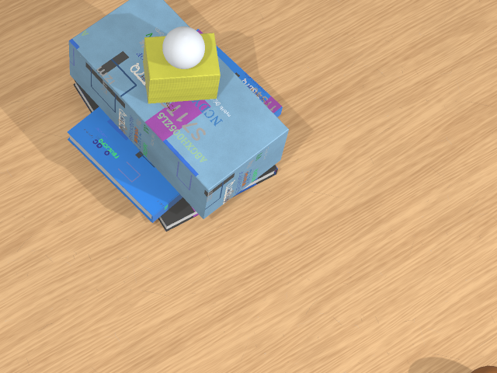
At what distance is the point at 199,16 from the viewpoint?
1.621m

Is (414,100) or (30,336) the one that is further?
(414,100)

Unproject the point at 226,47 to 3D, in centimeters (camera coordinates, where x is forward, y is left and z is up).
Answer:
(160.6, 2.6, 16.1)

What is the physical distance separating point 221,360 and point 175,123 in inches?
9.89

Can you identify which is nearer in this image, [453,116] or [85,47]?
[85,47]

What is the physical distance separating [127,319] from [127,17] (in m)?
0.323

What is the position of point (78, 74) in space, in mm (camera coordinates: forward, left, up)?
(1507, 185, 122)

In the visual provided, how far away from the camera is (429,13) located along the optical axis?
1.655 meters

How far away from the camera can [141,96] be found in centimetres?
144.5

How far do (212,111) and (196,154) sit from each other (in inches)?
2.09

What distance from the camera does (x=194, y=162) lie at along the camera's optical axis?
55.84 inches

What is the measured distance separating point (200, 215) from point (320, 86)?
23.5 cm

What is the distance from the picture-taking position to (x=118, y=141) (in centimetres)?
150.3

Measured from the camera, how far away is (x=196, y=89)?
1.428 m

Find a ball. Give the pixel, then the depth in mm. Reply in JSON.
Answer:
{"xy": [183, 47], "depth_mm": 1369}

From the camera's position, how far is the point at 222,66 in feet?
4.824

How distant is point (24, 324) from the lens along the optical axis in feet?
4.718
